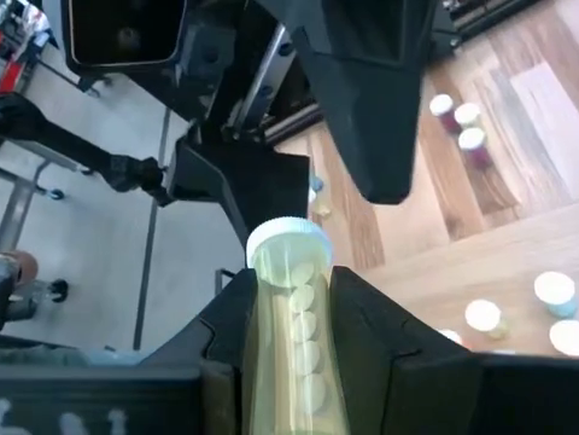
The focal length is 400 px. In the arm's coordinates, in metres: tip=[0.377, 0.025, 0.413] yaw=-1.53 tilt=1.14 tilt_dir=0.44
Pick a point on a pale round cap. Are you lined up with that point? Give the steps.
Pale round cap: at (571, 332)
Spot straight below the gripper: (284, 285)
Offset right in the picture ≈ 0.059 m
Offset up in the picture ≈ 0.061 m, after correcting for the viewing angle (in raw pixels, the point is below the landing spot)
Picture right, in the arm's axes = (cos(yaw), sin(yaw)) = (cos(-1.53), sin(-1.53)) = (0.041, -0.999)
Picture up, in the arm's axes = (-sin(yaw), cos(yaw)) = (0.999, 0.041)
Move = offset right * picture right + offset up * picture up = 0.059 * (0.041, -0.999) + 0.061 * (0.999, 0.041) = (0.063, -0.056) m
New position = tip + move = (0.377, 0.025) + (0.063, -0.056) = (0.440, -0.031) m
Distance to move = sqrt(0.063^2 + (-0.056)^2) = 0.084 m
Lined up (within 0.02 m)? 0.084 >= 0.02, so no
